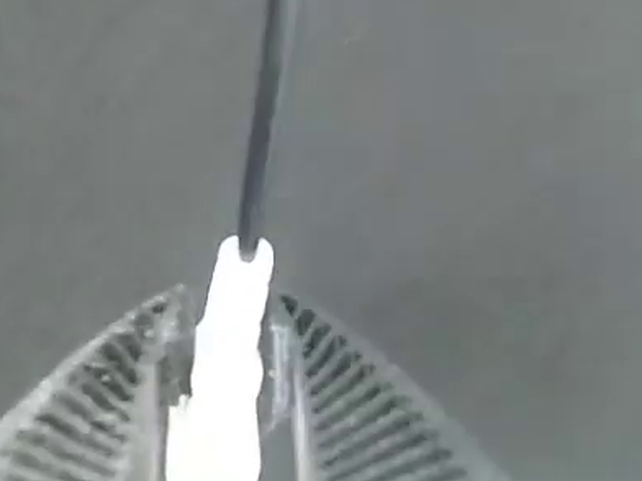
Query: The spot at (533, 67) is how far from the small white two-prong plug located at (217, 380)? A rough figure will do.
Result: 16cm
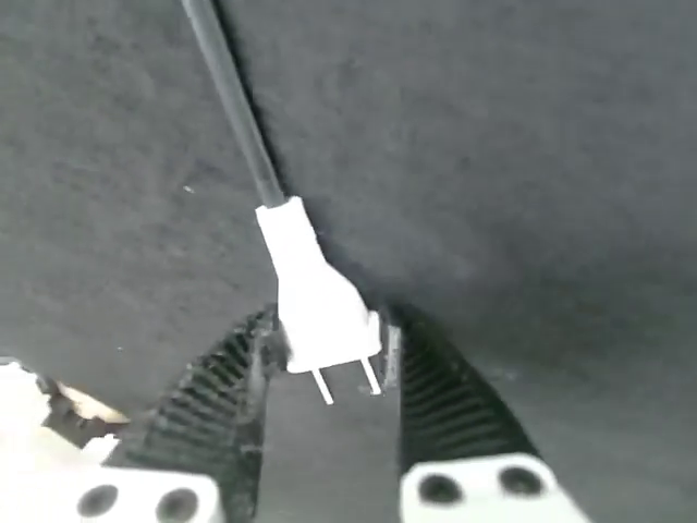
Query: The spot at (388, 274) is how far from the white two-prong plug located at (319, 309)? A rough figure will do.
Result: 2cm
